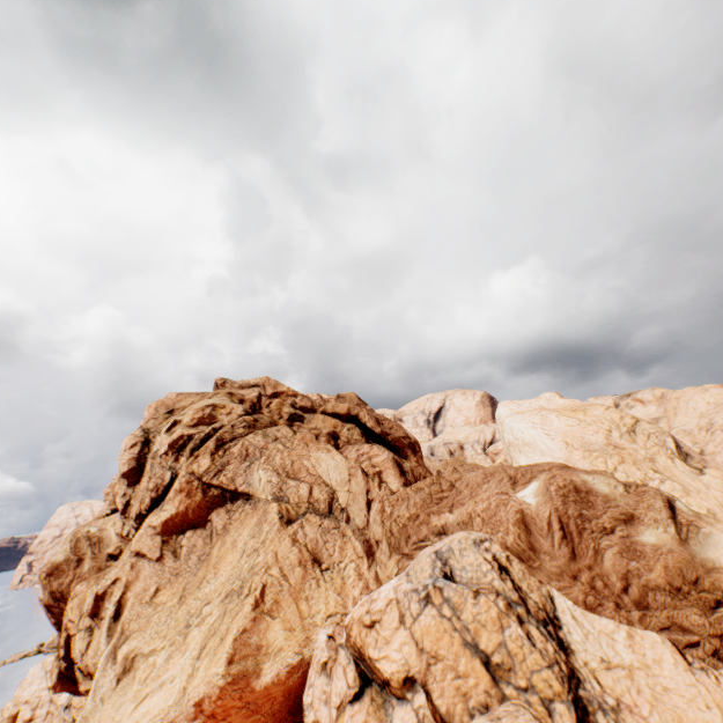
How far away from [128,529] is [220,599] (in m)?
12.0

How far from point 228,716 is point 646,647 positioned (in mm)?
21145

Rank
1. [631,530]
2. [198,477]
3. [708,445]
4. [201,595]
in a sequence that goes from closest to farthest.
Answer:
[631,530], [201,595], [198,477], [708,445]

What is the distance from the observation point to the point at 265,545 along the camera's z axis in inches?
962

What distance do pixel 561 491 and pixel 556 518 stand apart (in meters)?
1.82

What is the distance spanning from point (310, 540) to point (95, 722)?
13.6 metres

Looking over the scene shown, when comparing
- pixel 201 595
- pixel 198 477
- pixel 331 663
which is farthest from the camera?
pixel 198 477

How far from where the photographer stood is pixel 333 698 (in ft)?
60.3

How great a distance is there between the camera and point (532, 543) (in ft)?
70.0

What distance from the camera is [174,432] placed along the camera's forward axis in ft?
99.3

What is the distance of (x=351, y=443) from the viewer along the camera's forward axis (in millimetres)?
37746

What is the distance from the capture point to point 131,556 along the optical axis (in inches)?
977

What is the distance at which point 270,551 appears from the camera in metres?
24.0

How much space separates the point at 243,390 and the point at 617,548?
33.0 m

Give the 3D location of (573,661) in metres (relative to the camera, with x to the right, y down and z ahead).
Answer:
(10.12, 14.45, 17.60)

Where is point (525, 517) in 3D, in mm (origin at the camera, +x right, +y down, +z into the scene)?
(9741, 9414, 21902)

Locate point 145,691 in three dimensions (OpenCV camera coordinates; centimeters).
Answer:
(-1138, 1745, 1933)

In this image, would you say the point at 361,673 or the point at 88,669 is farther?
the point at 88,669

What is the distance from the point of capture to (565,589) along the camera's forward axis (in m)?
20.1

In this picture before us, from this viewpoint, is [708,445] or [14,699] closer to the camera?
[14,699]

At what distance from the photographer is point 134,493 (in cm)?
2925

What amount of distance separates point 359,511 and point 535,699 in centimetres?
1569

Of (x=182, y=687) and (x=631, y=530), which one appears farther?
(x=631, y=530)
